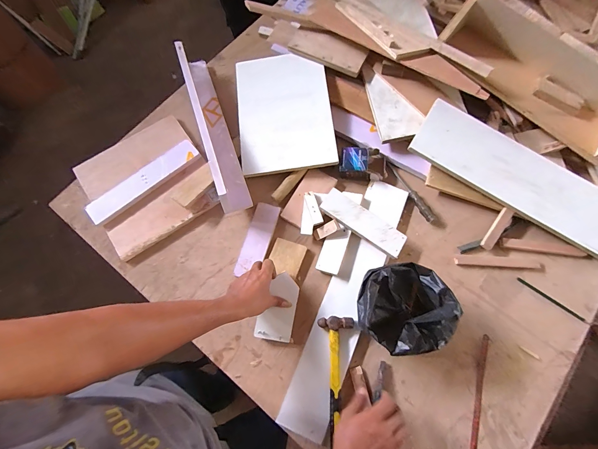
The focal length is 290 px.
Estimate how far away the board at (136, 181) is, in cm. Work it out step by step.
Edges: (89, 218), (195, 148)
Real span ≈ 33.2 cm
Span in pixels = √((195 − 89)² + (218 − 148)²) = 127 px
Depth = focal length × real span / span in pixels = 290 × 33.2 / 127 = 75.8 cm
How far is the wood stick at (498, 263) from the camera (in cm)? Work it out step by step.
Edges: (454, 259), (542, 264)
Real span ≈ 21.4 cm
Span in pixels = √((542 − 454)² + (264 − 259)²) = 88 px
Depth = focal length × real span / span in pixels = 290 × 21.4 / 88 = 70.5 cm
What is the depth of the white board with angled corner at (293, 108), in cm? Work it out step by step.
Edges: (275, 55), (292, 171)
Real span ≈ 32.0 cm
Span in pixels = √((292 − 275)² + (171 − 55)²) = 117 px
Depth = focal length × real span / span in pixels = 290 × 32.0 / 117 = 79.3 cm
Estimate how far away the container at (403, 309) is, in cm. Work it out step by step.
Edges: (357, 310), (462, 311)
Real span ≈ 22.2 cm
Span in pixels = √((462 − 357)² + (311 − 310)²) = 105 px
Depth = focal length × real span / span in pixels = 290 × 22.2 / 105 = 61.3 cm
